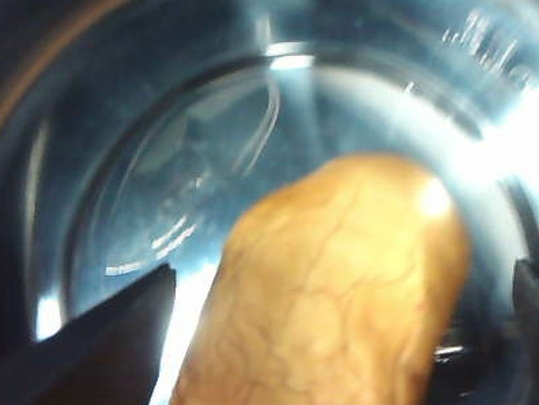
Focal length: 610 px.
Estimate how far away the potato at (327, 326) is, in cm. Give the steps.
Real size ≈ 4.2 cm
Edge pixels: (212, 290), (432, 360)
Size in pixels = √((432 - 212)² + (360 - 290)²) = 231 px
Distance from the camera = focal length · real size / size in pixels = 610 · 4.2 / 231 = 11.1 cm
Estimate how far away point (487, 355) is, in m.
0.17
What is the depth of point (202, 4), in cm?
16.8
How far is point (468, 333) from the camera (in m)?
0.17
